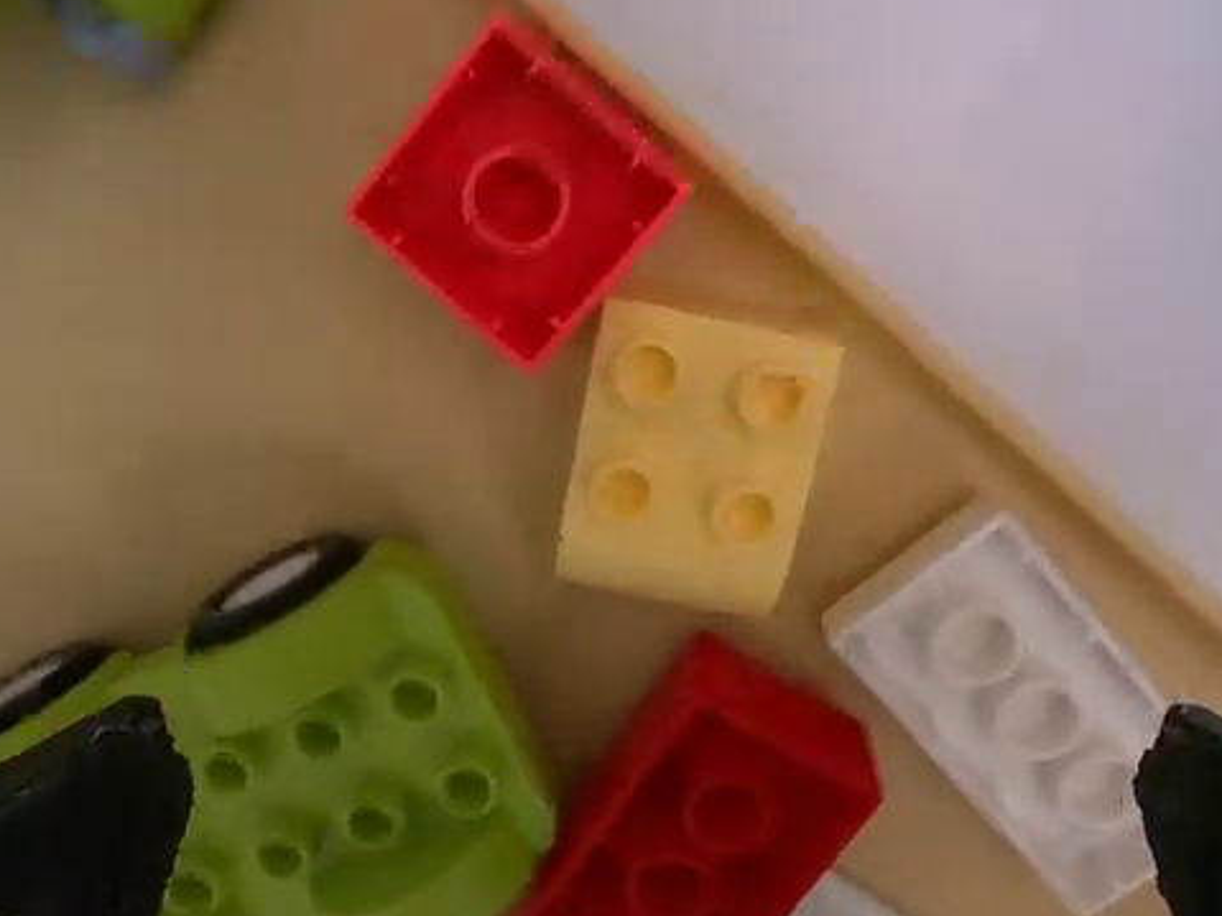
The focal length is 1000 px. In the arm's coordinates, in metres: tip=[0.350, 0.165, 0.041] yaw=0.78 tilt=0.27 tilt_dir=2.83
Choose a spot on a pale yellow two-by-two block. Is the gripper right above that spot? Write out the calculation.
Pale yellow two-by-two block: pixel (697, 455)
Spot straight below the gripper: (698, 579)
Error right in the picture: about 0.000 m
Error up in the picture: about 0.018 m
Picture right, in the arm's axes = (cos(yaw), sin(yaw)) = (cos(0.78), sin(0.78)) = (0.711, 0.703)
Picture up, in the arm's axes = (-sin(yaw), cos(yaw)) = (-0.703, 0.711)
Move = error right * picture right + error up * picture up = 0.000 * (0.711, 0.703) + 0.018 * (-0.703, 0.711) = (-0.013, 0.013) m
New position = tip + move = (0.350, 0.165) + (-0.013, 0.013) = (0.337, 0.178) m
Length of the move = sqrt((-0.013)^2 + 0.013^2) = 0.018 m
Lined up (within 0.02 m)? 0.018 < 0.02, so yes
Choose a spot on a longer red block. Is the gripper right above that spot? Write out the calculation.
Longer red block: pixel (697, 830)
Spot straight below the gripper: (698, 579)
Error right in the picture: about 0.001 m
Error up in the picture: about -0.039 m
Picture right, in the arm's axes = (cos(yaw), sin(yaw)) = (cos(0.78), sin(0.78)) = (0.711, 0.703)
Picture up, in the arm's axes = (-sin(yaw), cos(yaw)) = (-0.703, 0.711)
Move = error right * picture right + error up * picture up = 0.001 * (0.711, 0.703) + (-0.039) * (-0.703, 0.711) = (0.028, -0.027) m
New position = tip + move = (0.350, 0.165) + (0.028, -0.027) = (0.378, 0.138) m
Length of the move = sqrt(0.028^2 + (-0.027)^2) = 0.039 m
Lined up (within 0.02 m)? 0.039 >= 0.02, so no
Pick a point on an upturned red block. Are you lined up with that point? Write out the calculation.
Upturned red block: pixel (521, 195)
Spot straight below the gripper: (698, 579)
Error right in the picture: about -0.021 m
Error up in the picture: about 0.052 m
Picture right, in the arm's axes = (cos(yaw), sin(yaw)) = (cos(0.78), sin(0.78)) = (0.711, 0.703)
Picture up, in the arm's axes = (-sin(yaw), cos(yaw)) = (-0.703, 0.711)
Move = error right * picture right + error up * picture up = -0.021 * (0.711, 0.703) + 0.052 * (-0.703, 0.711) = (-0.051, 0.022) m
New position = tip + move = (0.350, 0.165) + (-0.051, 0.022) = (0.299, 0.187) m
Length of the move = sqrt((-0.051)^2 + 0.022^2) = 0.056 m
Lined up (within 0.02 m)? 0.056 >= 0.02, so no
